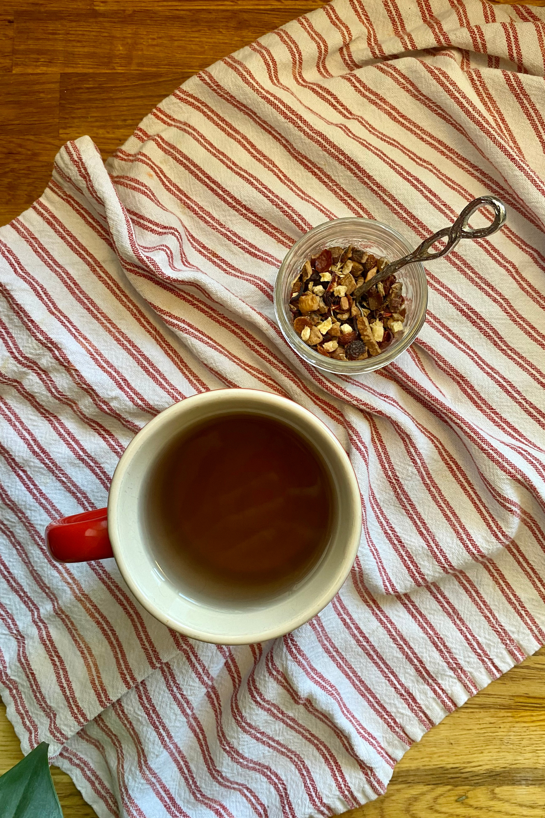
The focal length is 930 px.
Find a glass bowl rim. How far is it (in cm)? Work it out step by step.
Position in the image: (331, 361)
Endpoints: (334, 373), (360, 218)
Span in pixels = sqrt((360 - 334)^2 + (373 - 218)^2) = 157 px
Actual span ≈ 6.8 cm
Depth = focal length * actual span / span in pixels = 930 * 6.8 / 157 = 40.3 cm
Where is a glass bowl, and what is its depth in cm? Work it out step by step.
Position in the image: (366, 242)
Endpoints: (343, 373), (359, 219)
Span in pixels = sqrt((359 - 343)^2 + (373 - 219)^2) = 155 px
Actual span ≈ 6.8 cm
Depth = focal length * actual span / span in pixels = 930 * 6.8 / 155 = 40.8 cm
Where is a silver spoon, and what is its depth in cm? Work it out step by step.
Position in the image: (442, 234)
Endpoints: (352, 294), (504, 205)
Span in pixels = sqrt((504 - 352)^2 + (294 - 205)^2) = 176 px
Actual span ≈ 6.6 cm
Depth = focal length * actual span / span in pixels = 930 * 6.6 / 176 = 34.9 cm
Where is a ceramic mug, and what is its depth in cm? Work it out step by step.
Position in the image: (139, 550)
Endpoints: (46, 531), (359, 523)
Span in pixels = sqrt((359 - 46)^2 + (531 - 523)^2) = 313 px
Actual span ≈ 11.5 cm
Depth = focal length * actual span / span in pixels = 930 * 11.5 / 313 = 34.2 cm
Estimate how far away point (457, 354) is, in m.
0.415
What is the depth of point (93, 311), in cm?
41.5
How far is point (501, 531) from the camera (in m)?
0.408
